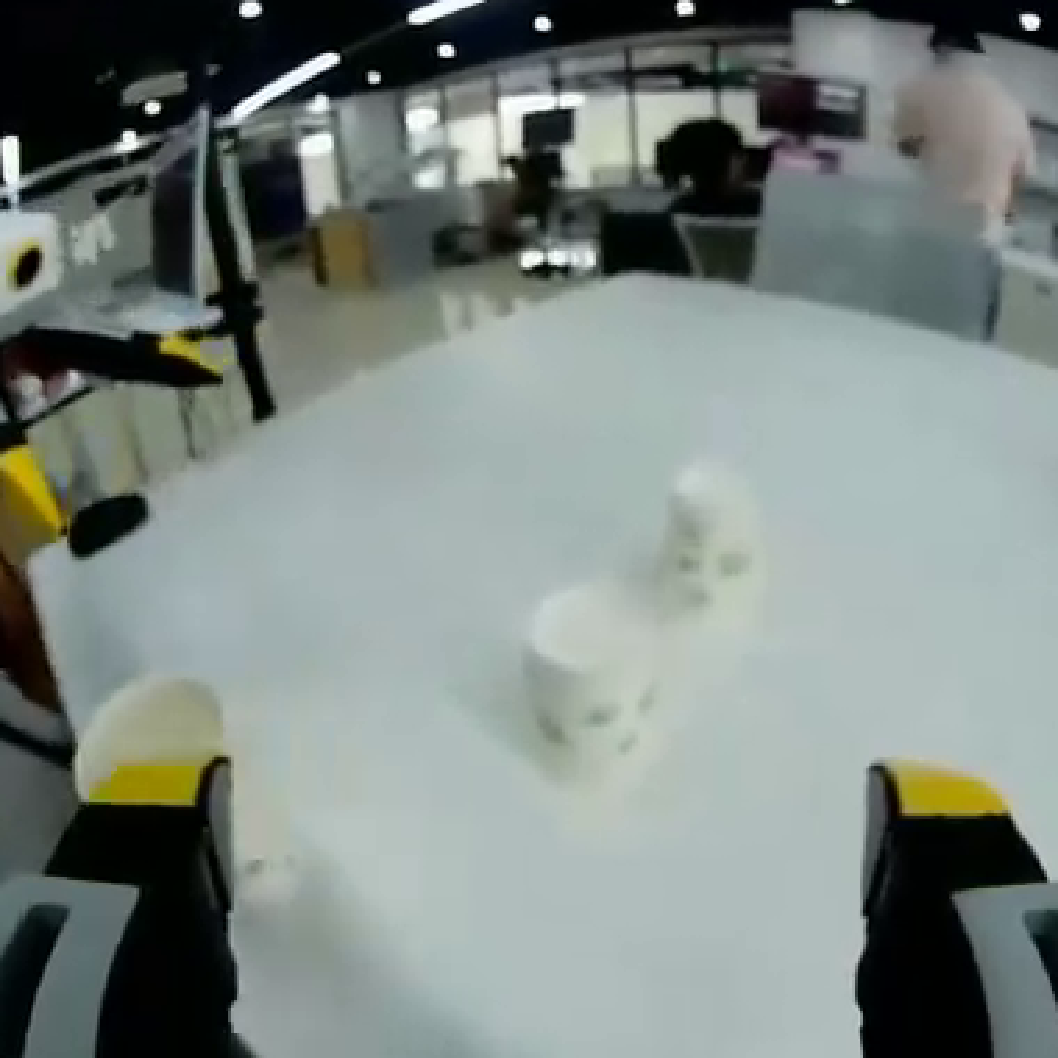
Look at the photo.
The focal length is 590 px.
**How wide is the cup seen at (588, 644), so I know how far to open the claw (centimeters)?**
5.5 centimeters

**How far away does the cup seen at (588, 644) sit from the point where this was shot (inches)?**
Roughly 9.3 inches from the viewpoint.

